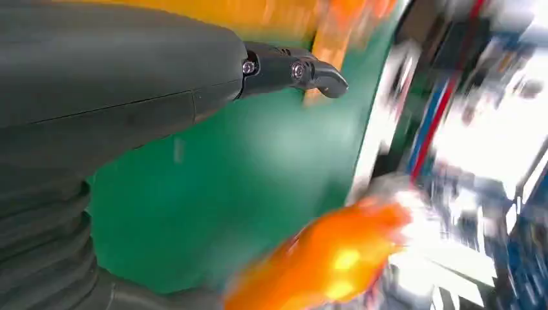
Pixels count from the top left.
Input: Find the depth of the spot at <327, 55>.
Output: 0.468 meters.
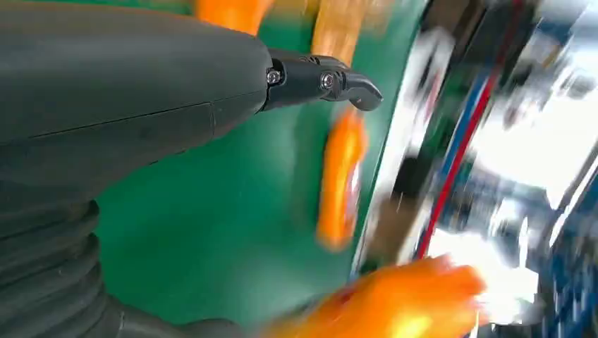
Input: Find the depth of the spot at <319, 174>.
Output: 0.563 meters.
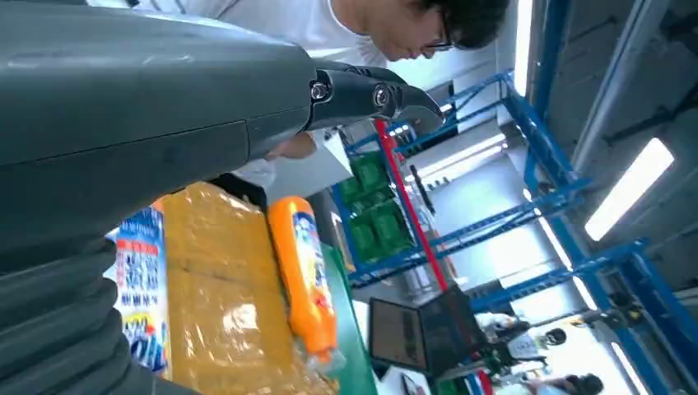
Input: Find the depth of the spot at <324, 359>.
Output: 0.549 meters.
